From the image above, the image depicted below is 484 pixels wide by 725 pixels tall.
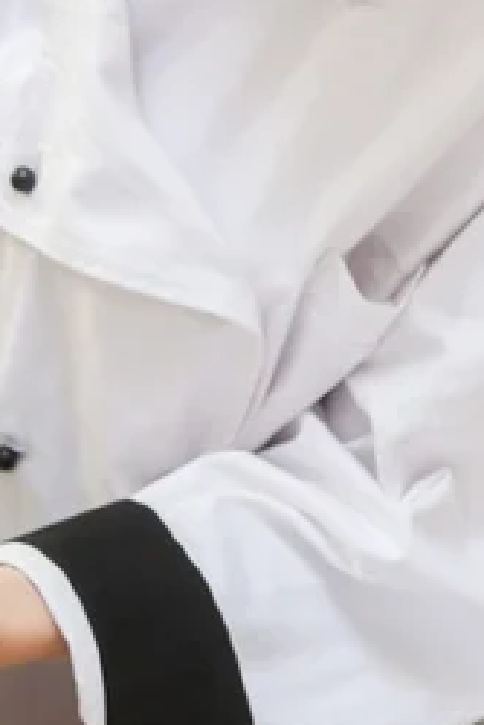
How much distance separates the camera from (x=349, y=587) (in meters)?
1.35

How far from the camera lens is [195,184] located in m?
1.45

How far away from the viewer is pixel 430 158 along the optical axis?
142cm

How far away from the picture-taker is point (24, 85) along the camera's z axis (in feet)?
4.85

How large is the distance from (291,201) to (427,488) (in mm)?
200

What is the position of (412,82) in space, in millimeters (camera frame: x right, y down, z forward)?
(106, -173, 1427)

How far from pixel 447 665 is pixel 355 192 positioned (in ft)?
0.95

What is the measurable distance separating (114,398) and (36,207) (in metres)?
0.13

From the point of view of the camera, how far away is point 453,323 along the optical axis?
1394 millimetres

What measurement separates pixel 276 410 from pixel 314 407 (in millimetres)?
31

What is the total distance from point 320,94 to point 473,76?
0.10 metres

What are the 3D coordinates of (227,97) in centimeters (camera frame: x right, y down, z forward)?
(-1, -17, 146)

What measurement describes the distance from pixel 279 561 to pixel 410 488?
0.10 m

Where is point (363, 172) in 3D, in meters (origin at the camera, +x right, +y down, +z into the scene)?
(0.07, -0.12, 1.41)

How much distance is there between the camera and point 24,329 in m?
1.47

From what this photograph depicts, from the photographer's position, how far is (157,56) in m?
1.49

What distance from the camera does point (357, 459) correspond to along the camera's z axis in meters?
1.41

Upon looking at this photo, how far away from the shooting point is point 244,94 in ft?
4.79
